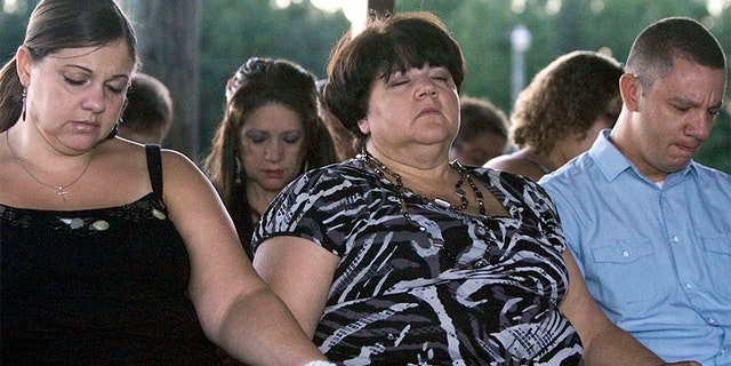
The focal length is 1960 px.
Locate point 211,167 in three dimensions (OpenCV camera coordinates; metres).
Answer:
(-0.55, -0.06, 7.06)

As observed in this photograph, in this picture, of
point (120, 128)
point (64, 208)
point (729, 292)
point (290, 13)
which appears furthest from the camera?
point (290, 13)

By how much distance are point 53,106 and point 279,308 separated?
0.67 m

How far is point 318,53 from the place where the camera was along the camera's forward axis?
3633cm

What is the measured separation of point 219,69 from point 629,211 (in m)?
27.4

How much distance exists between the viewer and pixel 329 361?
4.06m

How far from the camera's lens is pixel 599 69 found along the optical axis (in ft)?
24.5

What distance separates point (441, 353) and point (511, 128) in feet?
12.0

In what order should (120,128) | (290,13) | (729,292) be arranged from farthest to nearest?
(290,13) > (120,128) > (729,292)

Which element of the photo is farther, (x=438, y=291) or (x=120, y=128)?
(x=120, y=128)

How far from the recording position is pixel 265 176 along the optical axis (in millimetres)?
6734

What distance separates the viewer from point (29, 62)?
4367 millimetres

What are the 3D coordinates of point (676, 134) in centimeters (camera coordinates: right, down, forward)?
(90, -14, 569)

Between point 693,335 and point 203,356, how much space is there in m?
1.59

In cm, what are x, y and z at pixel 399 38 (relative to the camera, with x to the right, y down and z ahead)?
(9, -37, 499)

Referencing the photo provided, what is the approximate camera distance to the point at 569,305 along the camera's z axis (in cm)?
508

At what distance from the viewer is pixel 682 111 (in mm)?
5721

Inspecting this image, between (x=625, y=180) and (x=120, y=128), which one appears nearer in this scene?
(x=625, y=180)

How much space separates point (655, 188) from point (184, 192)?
5.64 ft

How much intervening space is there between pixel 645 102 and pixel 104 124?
2.03m

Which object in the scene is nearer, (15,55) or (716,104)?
(15,55)

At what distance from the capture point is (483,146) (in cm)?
971

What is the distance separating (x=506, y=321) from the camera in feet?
15.0
